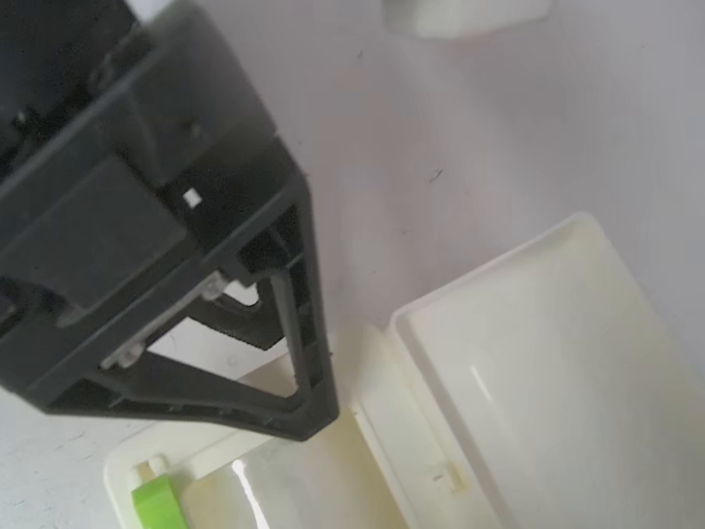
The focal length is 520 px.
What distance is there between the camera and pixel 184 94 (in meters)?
0.07

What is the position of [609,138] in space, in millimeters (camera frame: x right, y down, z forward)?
(147, -70, 367)

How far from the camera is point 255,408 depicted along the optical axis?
0.14 meters

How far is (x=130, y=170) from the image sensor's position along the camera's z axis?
74 millimetres

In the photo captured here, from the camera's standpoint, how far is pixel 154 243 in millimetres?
82

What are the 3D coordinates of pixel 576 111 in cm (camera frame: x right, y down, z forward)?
(13.0, -8.6, 36.7)

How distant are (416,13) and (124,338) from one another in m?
0.09

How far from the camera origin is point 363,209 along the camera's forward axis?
28.3 centimetres

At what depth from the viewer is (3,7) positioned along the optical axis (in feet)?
0.23

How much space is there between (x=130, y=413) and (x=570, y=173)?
0.975ft

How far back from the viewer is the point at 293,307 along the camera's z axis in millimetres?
125

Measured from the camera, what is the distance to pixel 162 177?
0.261 feet

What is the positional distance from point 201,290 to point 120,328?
1.8 cm

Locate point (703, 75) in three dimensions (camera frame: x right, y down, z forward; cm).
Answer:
(22.0, -11.4, 41.6)

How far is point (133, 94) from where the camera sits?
0.230ft

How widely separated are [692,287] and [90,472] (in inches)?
13.16
